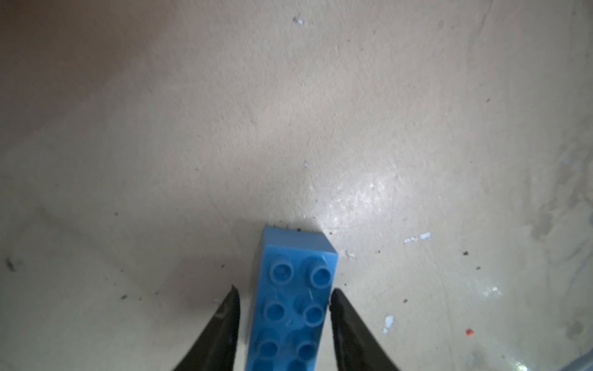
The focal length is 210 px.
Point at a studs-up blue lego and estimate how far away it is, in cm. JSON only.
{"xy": [299, 257], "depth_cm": 8.5}
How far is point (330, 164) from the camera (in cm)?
9.9
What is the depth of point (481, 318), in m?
0.126
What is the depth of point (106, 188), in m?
0.089
